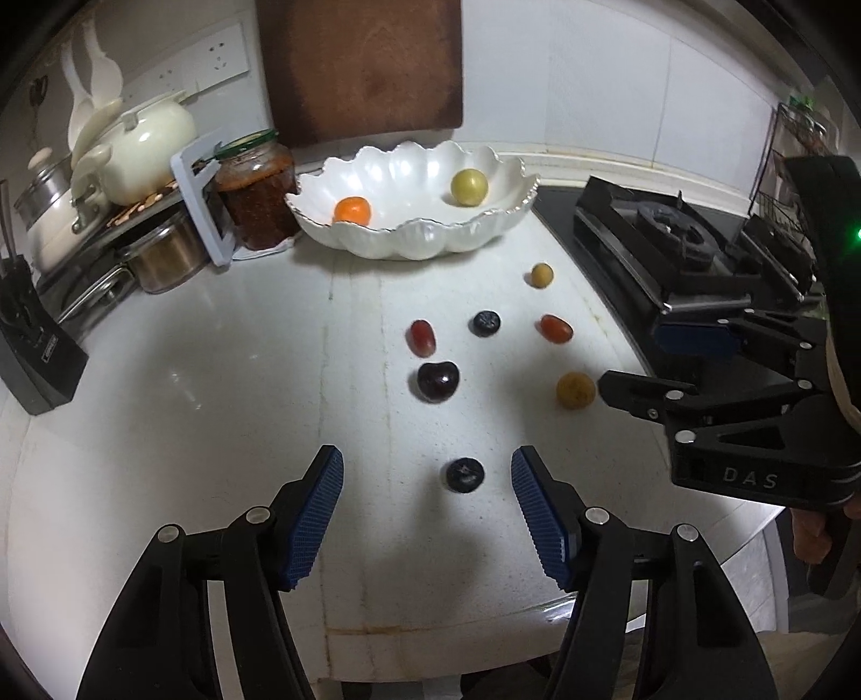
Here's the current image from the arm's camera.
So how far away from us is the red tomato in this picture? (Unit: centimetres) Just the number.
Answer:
24.7
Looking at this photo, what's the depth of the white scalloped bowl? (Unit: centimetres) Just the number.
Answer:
26.9
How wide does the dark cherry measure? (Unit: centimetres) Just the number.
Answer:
2.8
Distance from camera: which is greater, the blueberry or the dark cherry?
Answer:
dark cherry
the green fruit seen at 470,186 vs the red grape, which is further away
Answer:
green fruit
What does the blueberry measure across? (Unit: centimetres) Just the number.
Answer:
2.4
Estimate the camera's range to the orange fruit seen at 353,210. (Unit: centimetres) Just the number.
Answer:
33.8
